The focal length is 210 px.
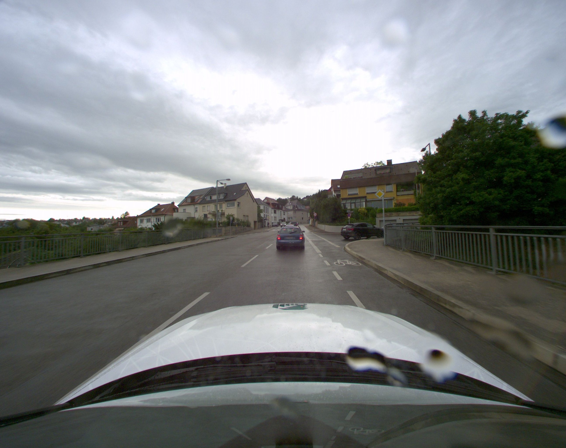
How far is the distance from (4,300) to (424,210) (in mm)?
19726

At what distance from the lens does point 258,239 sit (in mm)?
22858

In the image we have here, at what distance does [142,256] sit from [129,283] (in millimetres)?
6477

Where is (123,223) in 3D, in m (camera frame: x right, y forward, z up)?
(-56.07, 72.41, -0.21)

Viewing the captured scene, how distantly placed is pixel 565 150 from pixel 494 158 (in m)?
3.16

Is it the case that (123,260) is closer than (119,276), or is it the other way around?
(119,276)

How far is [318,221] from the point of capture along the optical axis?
52.6 m

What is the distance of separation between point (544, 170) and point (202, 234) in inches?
1090

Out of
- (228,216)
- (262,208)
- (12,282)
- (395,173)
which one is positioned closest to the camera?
(12,282)

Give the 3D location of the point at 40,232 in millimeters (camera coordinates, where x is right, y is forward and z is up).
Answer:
(-90062, 77302, -3417)

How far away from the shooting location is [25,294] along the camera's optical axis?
5.40 m

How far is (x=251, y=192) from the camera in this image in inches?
2241

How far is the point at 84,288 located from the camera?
5809mm

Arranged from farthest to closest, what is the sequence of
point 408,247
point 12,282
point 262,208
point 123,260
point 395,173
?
1. point 262,208
2. point 395,173
3. point 123,260
4. point 408,247
5. point 12,282

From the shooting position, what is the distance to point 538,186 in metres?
11.2

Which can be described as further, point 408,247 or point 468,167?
point 468,167

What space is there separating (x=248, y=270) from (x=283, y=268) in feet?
3.90

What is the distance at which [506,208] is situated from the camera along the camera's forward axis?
38.8 ft

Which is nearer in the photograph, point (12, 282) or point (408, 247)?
point (12, 282)

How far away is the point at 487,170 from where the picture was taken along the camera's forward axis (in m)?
13.7

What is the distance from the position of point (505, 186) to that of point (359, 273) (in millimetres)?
12095

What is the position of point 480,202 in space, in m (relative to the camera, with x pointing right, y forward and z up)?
(11.11, 12.13, 1.12)

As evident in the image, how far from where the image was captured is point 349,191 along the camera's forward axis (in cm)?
3999
